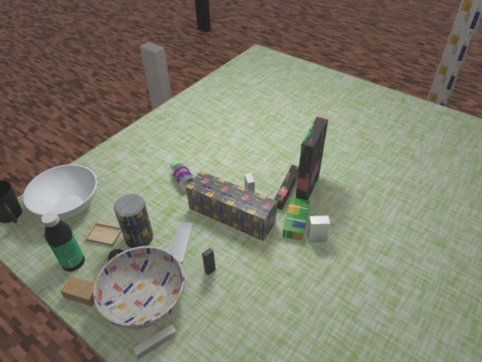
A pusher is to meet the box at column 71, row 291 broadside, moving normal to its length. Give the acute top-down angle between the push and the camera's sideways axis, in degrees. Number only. 72
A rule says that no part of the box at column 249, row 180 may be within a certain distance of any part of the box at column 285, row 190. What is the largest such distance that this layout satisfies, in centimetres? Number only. 6
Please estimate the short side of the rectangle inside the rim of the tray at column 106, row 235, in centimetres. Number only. 5
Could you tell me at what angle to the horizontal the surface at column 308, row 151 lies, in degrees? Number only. 90
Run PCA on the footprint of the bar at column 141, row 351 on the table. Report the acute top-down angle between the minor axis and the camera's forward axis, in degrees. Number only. 35
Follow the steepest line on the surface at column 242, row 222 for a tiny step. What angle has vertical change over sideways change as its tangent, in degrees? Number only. 90
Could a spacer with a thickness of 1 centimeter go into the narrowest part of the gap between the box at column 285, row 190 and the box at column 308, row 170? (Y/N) Y
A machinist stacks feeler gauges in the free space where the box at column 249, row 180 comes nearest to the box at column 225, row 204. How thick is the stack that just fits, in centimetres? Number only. 4
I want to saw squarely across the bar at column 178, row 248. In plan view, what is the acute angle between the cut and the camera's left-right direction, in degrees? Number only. 8
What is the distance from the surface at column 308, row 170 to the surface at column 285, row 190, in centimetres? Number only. 10
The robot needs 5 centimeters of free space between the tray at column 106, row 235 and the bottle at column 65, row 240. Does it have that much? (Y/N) N
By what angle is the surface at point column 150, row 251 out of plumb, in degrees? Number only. 12
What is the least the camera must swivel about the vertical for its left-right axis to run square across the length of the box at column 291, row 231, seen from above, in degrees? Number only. 16
